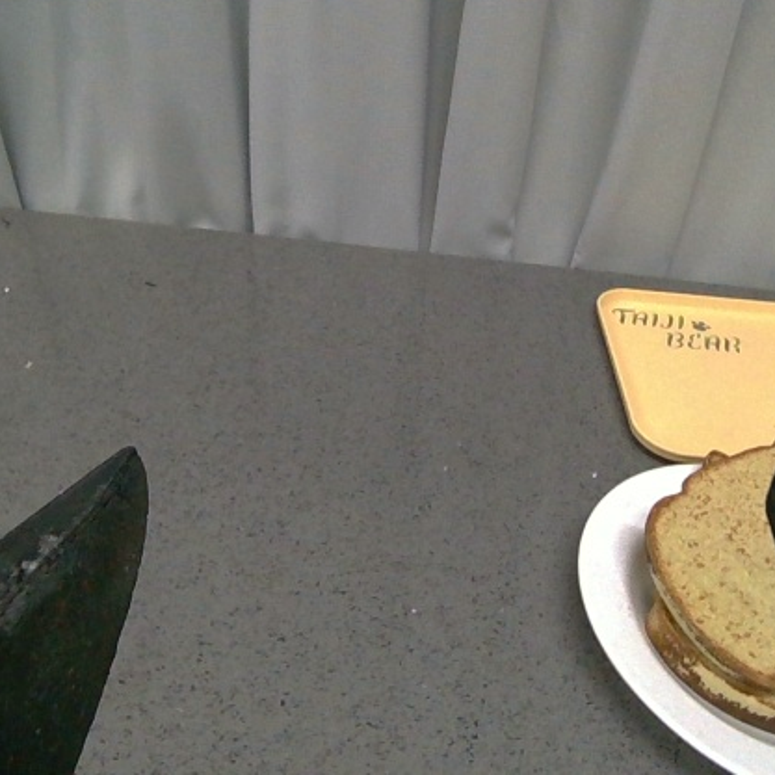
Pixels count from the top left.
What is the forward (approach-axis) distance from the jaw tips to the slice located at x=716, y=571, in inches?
Approximately 7.1 inches.

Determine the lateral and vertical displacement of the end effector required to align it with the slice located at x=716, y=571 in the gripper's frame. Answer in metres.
The gripper should go 0.155 metres right and 0.216 metres down.

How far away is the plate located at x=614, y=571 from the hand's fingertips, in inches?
It measures 13.3 inches.

